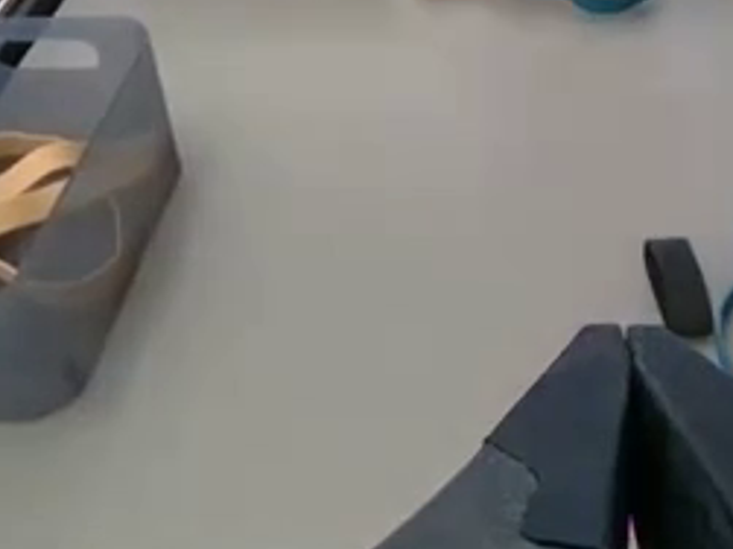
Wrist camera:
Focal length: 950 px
In this image, the depth of the spot at column 141, row 229 is roughly forty-nine centimetres.
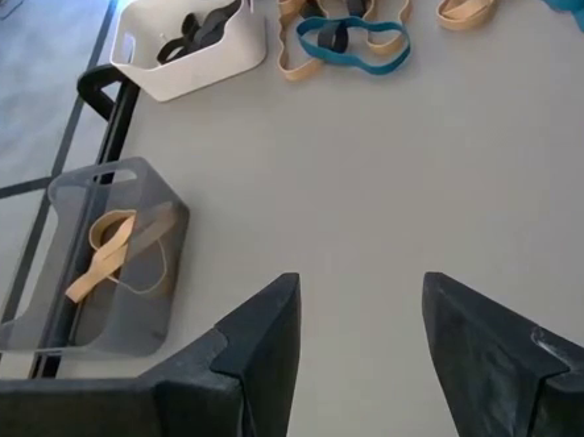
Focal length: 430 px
In this image, the depth of the spot at column 564, row 374 is roughly six centimetres.
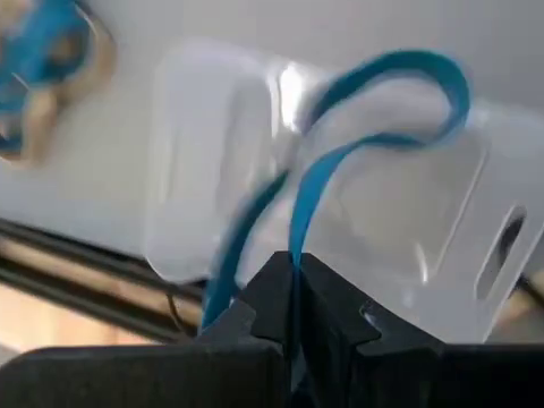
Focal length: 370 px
In this image, the depth of the spot at column 351, row 67 is roughly twenty-four centimetres.
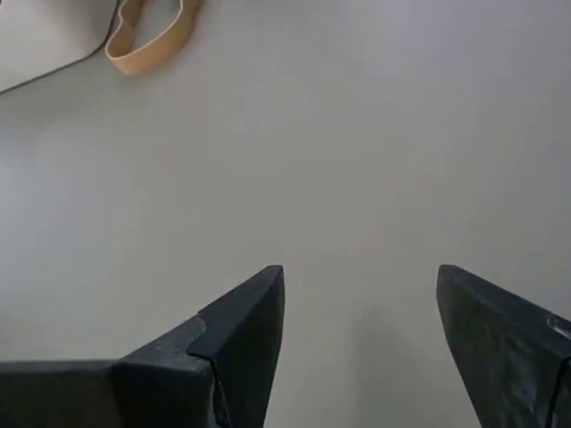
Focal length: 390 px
In this image, the depth of the spot at column 450, row 202 is roughly fifteen centimetres.
